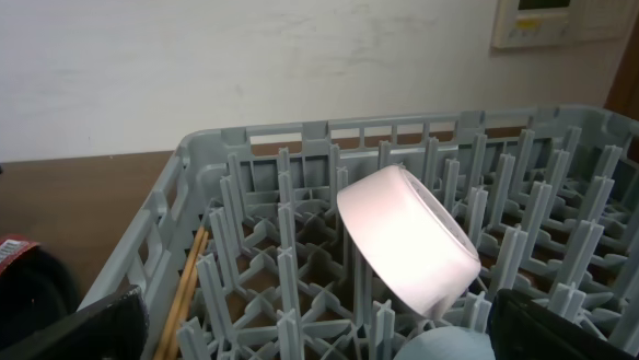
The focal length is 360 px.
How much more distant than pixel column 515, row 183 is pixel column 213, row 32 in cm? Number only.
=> 11.2
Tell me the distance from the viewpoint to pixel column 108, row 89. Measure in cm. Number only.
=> 56.3
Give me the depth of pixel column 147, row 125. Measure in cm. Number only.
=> 59.8
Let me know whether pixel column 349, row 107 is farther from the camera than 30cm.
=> Yes
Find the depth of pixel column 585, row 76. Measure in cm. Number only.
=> 62.7
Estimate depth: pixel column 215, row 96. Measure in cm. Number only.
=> 58.5
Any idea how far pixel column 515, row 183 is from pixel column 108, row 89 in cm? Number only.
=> 61.0
